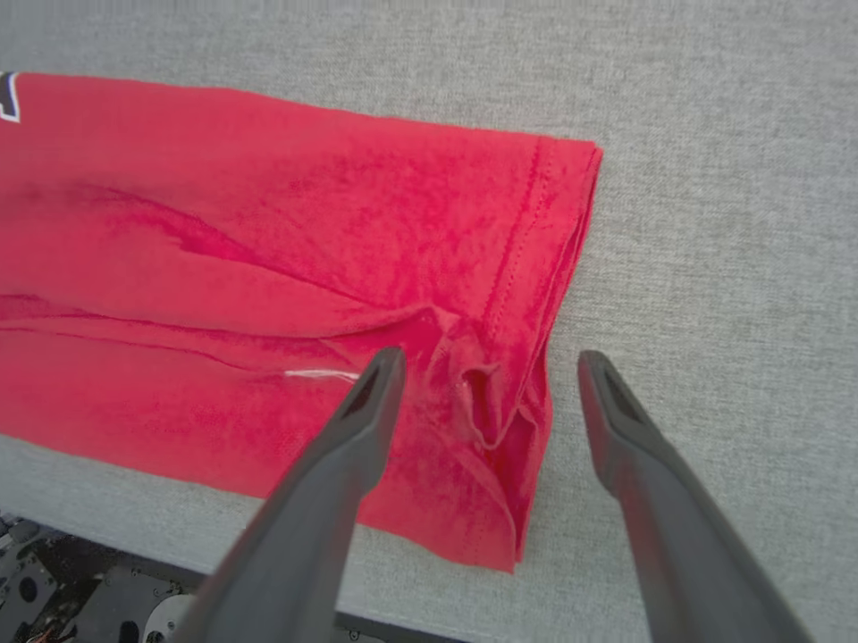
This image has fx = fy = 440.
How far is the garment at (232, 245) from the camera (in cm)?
15.9
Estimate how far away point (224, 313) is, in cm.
14.8
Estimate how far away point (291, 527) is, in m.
0.06
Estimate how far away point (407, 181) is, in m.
0.14
